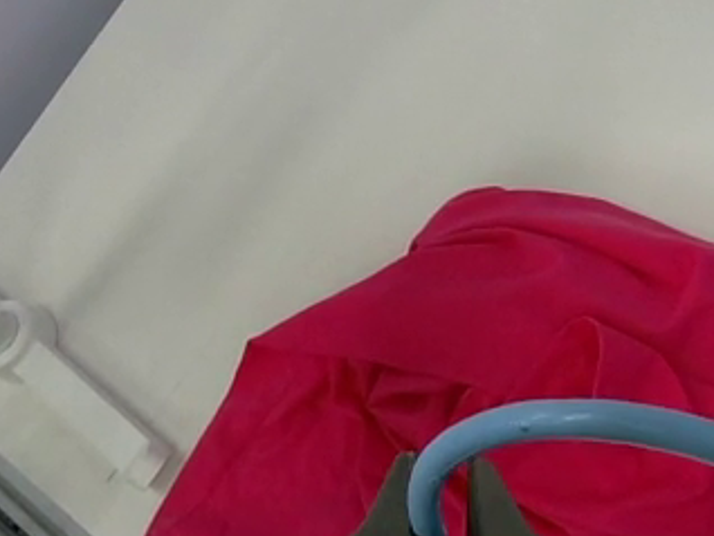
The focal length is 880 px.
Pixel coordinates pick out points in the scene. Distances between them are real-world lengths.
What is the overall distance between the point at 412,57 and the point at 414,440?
29.9cm

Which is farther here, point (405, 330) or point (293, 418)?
point (293, 418)

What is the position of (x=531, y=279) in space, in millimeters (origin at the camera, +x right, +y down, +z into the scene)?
(91, 6, 456)

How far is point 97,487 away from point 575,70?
42.8 cm

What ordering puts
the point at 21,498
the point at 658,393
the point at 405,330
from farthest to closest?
the point at 21,498
the point at 405,330
the point at 658,393

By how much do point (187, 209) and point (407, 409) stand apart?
0.275 metres

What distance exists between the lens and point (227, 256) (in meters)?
0.644

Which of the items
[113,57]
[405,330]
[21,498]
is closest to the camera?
[405,330]

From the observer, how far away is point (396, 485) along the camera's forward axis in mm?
126

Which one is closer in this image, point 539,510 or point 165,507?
point 539,510

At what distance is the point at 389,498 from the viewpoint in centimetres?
12.0

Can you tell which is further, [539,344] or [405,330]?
[405,330]

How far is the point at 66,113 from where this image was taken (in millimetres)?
784

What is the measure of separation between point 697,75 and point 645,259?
0.161 meters

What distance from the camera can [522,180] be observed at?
0.568m

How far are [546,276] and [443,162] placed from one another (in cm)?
16.9

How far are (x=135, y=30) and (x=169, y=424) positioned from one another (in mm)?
361

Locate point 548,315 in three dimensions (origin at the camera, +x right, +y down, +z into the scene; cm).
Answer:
(9.9, 2.4, 44.5)

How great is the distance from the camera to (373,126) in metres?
0.638

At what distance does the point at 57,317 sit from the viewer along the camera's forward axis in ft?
2.266

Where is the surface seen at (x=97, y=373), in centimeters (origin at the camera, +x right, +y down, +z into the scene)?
(-18.5, 7.7, 65.1)

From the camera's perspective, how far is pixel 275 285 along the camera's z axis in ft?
2.022

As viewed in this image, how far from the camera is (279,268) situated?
0.622 meters
